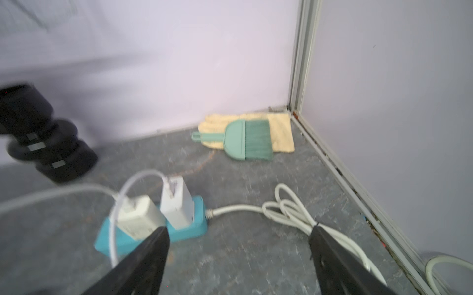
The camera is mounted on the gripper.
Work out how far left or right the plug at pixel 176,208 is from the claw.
From here, 8.0 cm to the left.
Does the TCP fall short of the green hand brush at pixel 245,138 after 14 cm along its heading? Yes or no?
yes
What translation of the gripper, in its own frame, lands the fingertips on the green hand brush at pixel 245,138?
The gripper should go 1.9 cm to the right, 7.8 cm down and 30.1 cm forward.
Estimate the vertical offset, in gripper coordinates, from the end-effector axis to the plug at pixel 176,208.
The TCP, moving up or down in the end effector's frame to center on the plug at pixel 176,208, needs to go 7.9 cm down.
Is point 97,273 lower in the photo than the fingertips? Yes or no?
Yes.
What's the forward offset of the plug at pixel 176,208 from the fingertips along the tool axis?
Around 9.7 cm forward.
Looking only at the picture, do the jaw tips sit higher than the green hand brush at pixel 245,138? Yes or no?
No.
